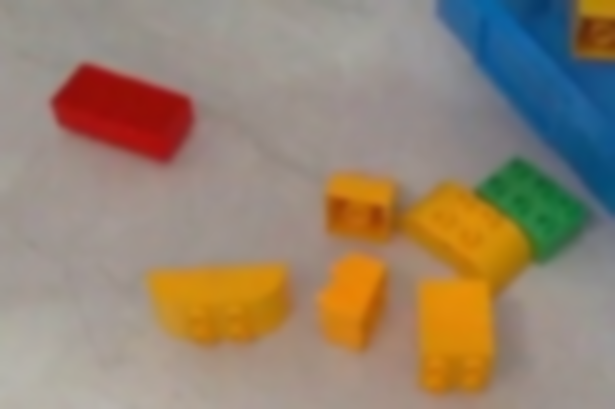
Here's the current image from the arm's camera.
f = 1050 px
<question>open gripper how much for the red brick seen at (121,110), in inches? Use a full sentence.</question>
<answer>The red brick seen at (121,110) measures 1.5 inches across.</answer>
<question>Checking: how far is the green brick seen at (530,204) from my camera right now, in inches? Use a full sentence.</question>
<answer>The camera sees the green brick seen at (530,204) at a depth of 20.4 inches.</answer>
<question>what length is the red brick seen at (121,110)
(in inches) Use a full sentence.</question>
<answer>Along its longest axis, the red brick seen at (121,110) measures 2.7 inches.</answer>
